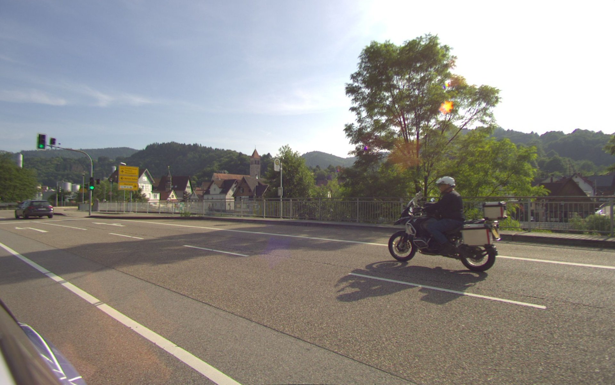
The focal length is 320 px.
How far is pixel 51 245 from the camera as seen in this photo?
414 inches

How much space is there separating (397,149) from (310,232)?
913cm

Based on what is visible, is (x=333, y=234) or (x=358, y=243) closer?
(x=358, y=243)

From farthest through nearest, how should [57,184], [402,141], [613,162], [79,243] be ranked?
1. [57,184]
2. [402,141]
3. [613,162]
4. [79,243]

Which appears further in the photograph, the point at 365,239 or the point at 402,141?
the point at 402,141

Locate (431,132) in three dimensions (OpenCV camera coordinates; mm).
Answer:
(7182, -3194, 17813)

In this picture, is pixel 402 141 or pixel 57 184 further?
pixel 57 184

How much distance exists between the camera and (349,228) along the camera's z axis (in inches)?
550

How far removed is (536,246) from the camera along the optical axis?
5200 millimetres

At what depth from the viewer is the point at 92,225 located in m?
17.8

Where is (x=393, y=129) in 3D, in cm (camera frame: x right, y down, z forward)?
(612, -404, 2155)

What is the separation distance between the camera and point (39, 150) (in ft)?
86.2

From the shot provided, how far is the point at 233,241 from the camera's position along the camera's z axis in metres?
10.6

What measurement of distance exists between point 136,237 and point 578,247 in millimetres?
12824

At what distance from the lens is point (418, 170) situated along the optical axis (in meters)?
15.1

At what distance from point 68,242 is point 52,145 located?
2133cm

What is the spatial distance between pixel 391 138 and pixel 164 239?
42.2 feet

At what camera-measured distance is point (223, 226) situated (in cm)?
1608

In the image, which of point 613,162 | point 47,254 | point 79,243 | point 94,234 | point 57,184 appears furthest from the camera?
point 57,184

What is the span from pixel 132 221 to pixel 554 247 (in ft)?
70.3

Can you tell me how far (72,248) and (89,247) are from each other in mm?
410

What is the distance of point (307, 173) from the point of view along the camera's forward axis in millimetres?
25931

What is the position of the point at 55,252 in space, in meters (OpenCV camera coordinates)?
(-6.98, 1.66, 9.02)
